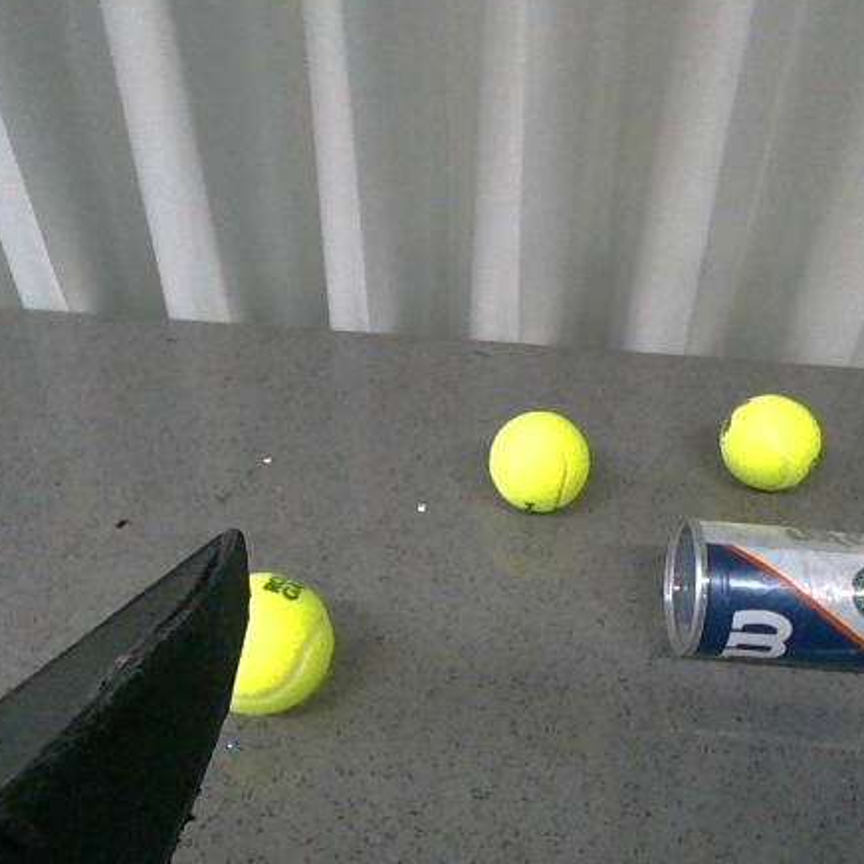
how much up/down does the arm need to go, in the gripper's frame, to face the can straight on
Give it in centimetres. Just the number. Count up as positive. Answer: -20.7
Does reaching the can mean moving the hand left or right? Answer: right
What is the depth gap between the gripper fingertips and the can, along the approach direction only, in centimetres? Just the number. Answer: 20.8
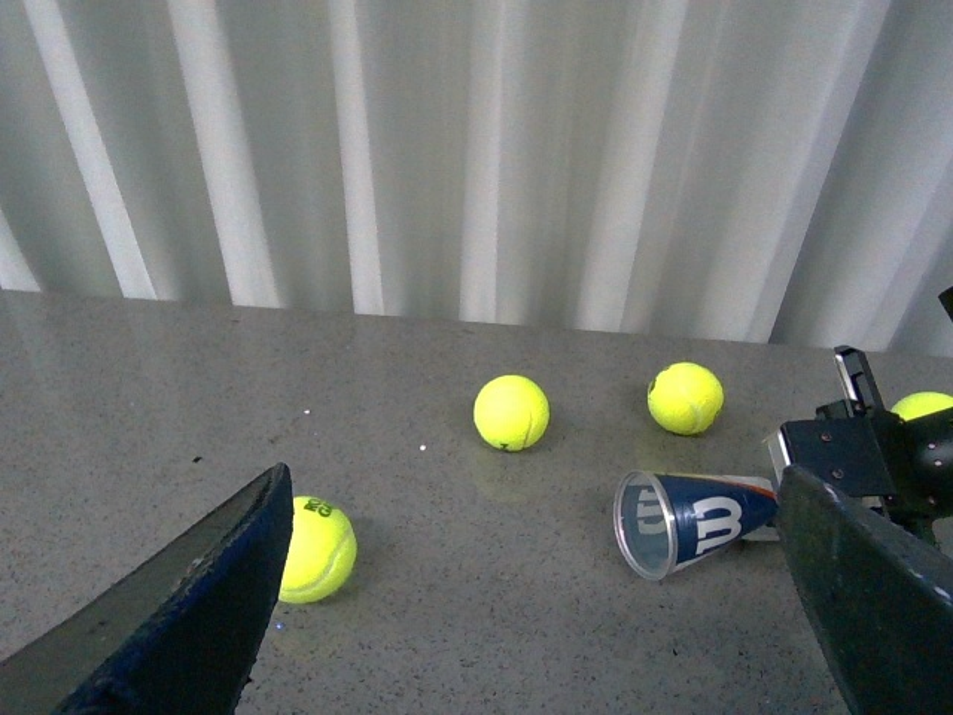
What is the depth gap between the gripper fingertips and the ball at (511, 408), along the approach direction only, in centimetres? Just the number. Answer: 34.2
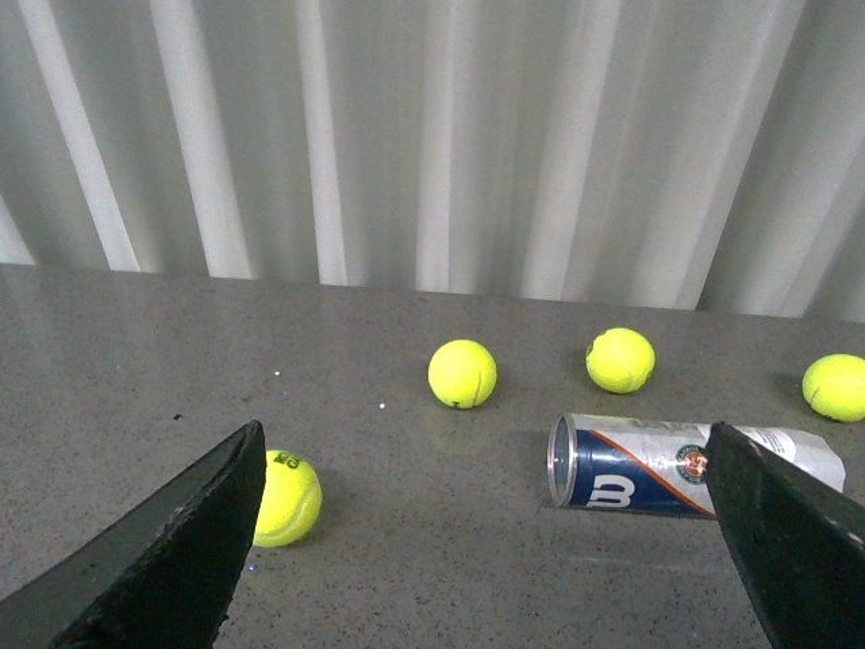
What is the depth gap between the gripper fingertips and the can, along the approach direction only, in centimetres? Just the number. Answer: 21.0
